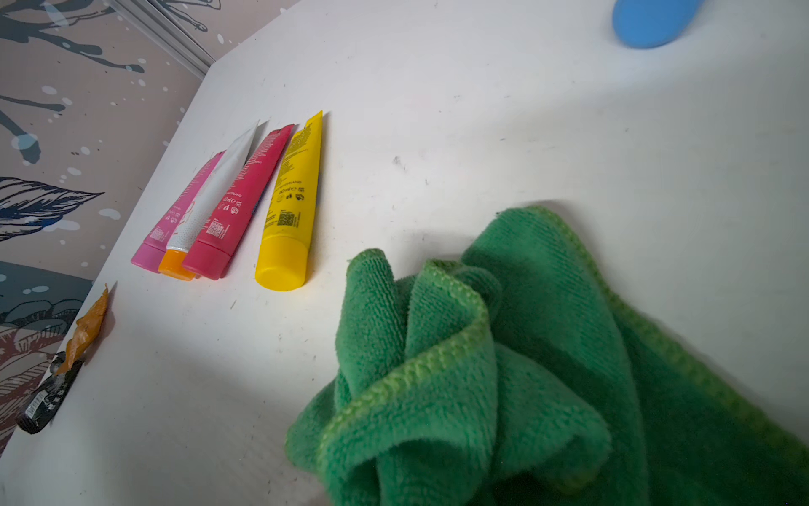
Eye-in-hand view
the yellow tube real width (cm) = 2.6
